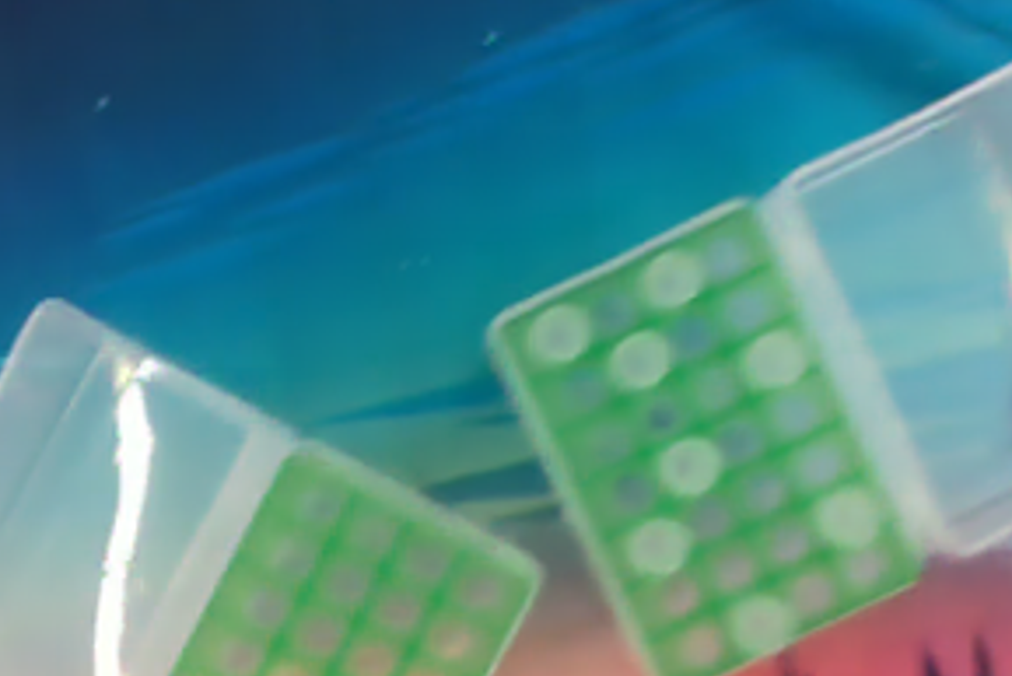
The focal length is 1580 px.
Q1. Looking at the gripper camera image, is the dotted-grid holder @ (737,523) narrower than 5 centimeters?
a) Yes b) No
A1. b

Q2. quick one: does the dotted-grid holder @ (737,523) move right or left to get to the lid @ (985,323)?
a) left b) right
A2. b

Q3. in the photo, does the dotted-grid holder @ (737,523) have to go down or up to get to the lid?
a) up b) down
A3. a

